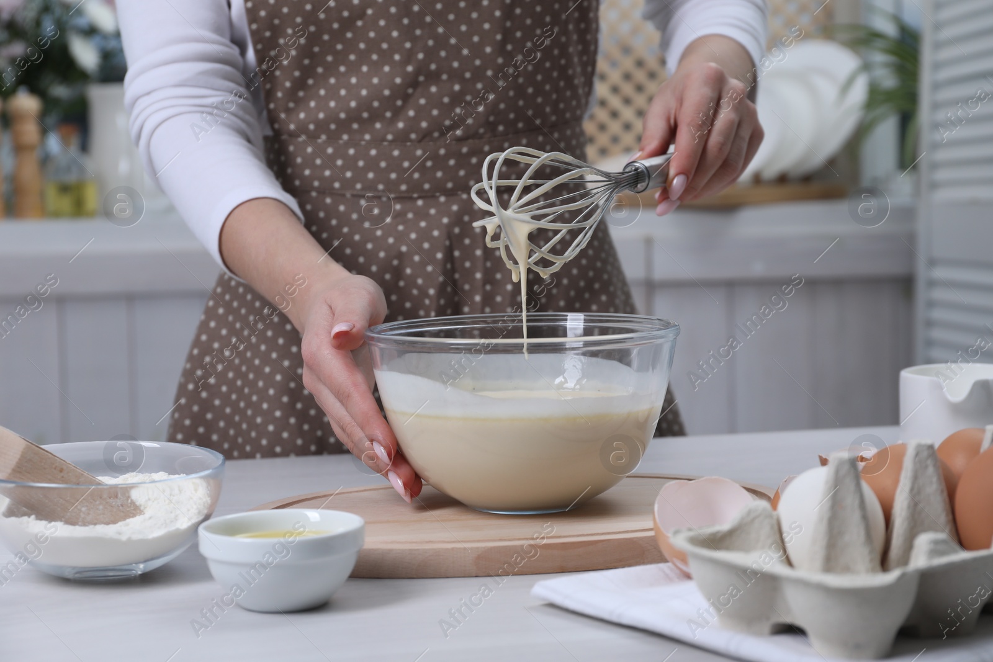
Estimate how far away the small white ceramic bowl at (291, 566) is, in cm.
118.6
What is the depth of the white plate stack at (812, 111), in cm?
344.3
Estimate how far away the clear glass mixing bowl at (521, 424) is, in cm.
134.2
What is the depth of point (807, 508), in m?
1.12
